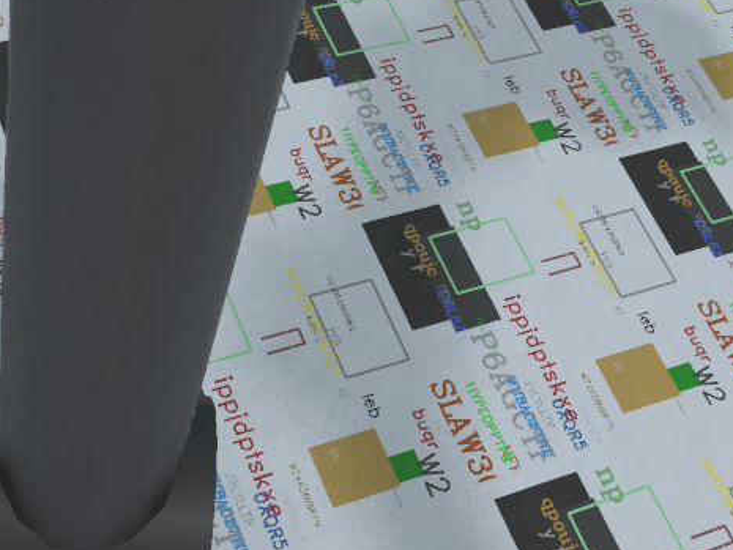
### the depth at pixel 364,412?
[a] 1429 mm
[b] 812 mm
[b]

### How far off is pixel 456,358 from whoever took this picture?
[a] 3539 mm
[b] 1726 mm
[c] 7255 mm
[d] 842 mm
[d]

### How much farther from the viewer is pixel 718,131 than pixel 172,484?
[a] 884 mm
[b] 362 mm
[c] 566 mm
[d] 232 mm
[b]

### Under 300 mm from the camera, pixel 101,508?
[a] No
[b] Yes
[a]

### How far back from the lens is pixel 76,484?
[a] 1748 mm
[b] 552 mm
[c] 810 mm
[d] 1190 mm
[b]

